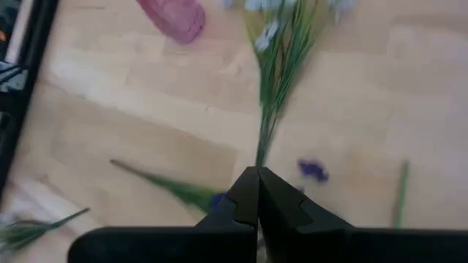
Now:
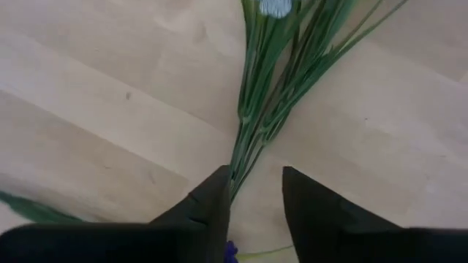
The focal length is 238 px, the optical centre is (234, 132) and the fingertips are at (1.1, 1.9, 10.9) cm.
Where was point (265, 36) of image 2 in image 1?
[264, 60]
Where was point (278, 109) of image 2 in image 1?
[279, 92]
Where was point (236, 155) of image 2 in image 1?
[262, 125]
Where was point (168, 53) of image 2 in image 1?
[225, 85]
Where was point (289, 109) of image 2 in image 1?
[285, 90]
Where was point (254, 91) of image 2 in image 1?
[265, 89]
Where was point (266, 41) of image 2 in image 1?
[266, 64]
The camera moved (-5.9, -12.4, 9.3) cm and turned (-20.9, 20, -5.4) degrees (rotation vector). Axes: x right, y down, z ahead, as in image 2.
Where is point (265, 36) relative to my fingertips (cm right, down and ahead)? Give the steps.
Match in image 1: (264, 60)
Lens distortion: small
Corrected for the turn = (264, 60) rotated by (20.9, -20, 5.4) degrees = (190, -55)
Shift in y = -55 - 36 = -91 px
Pixels from centre = -55 - 132 = -187 px
Depth = (focal length * move down - pixels from centre * move ahead) / shift = (238 * (-12.4) - (-187) * 9.3) / (-91) = (-2951.2 - (-1739.1)) / (-91) = -1212.1 / (-91) = 13.3 cm
Right of the camera = (x - centre x) * depth / focal length = (265 - 234) * 13.3 / 238 = 1.7 cm
Down from the camera = (y - centre y) * depth / focal length = (36 - 132) * 13.3 / 238 = -5.4 cm
Offset = (right, down, depth) - fingertips = (1.7, -5.4, 13.3) - (1.1, 1.9, 10.9) = (0.6, -7.3, 2.4) cm
Is that point where the fingertips would close? no
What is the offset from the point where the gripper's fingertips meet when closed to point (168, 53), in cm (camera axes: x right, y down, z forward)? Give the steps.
Match in image 1: (225, 85)
Lens distortion: small
Corrected for the turn = (225, 85) rotated by (20.9, -20, 5.4) degrees = (138, -32)
Shift in y = -32 - 53 = -85 px
Pixels from centre = -32 - 132 = -164 px
Depth = (focal length * move down - pixels from centre * move ahead) / shift = (238 * (-12.4) - (-164) * 9.3) / (-85) = (-2951.2 - (-1525.2)) / (-85) = -1426 / (-85) = 16.8 cm
Right of the camera = (x - centre x) * depth / focal length = (168 - 234) * 16.8 / 238 = -4.7 cm
Down from the camera = (y - centre y) * depth / focal length = (53 - 132) * 16.8 / 238 = -5.6 cm
Offset = (right, down, depth) - fingertips = (-4.7, -5.6, 16.8) - (1.1, 1.9, 10.9) = (-5.8, -7.5, 5.9) cm
Is that point where the fingertips would close? no
